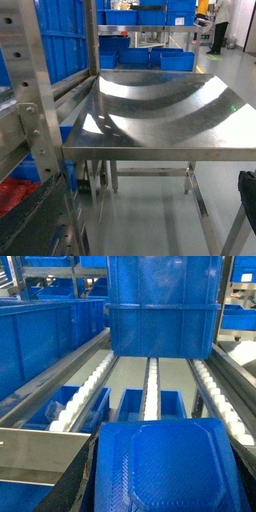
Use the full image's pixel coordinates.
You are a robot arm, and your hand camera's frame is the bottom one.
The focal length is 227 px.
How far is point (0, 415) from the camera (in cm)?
35.7
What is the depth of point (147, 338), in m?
0.731
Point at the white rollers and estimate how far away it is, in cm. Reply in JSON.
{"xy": [151, 389], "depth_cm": 51.8}
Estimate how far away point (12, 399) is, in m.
0.401
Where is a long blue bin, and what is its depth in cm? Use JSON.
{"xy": [15, 350], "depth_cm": 46.1}
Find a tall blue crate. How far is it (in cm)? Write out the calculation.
Position in the image: (162, 300)
Edges: (107, 301), (216, 301)
Apparent size = 216 - 107 = 109 px
Physical size ≈ 33.1 cm
Distance = focal length * physical size / apparent size = 227 * 33.1 / 109 = 68.9 cm
